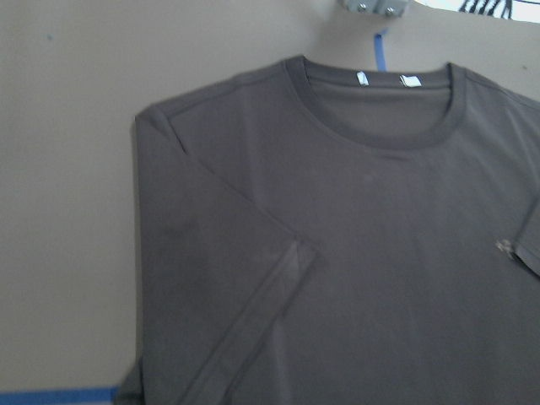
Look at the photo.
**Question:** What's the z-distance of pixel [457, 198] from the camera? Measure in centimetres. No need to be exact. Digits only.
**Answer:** 37

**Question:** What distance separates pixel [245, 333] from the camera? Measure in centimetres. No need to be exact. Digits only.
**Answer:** 29

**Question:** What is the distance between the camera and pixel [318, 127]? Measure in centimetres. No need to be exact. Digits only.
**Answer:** 37

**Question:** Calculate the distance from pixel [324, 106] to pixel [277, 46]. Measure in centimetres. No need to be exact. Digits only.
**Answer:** 8

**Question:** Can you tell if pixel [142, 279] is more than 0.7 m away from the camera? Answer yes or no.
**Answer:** No.

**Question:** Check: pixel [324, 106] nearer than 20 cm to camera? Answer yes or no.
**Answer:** No.

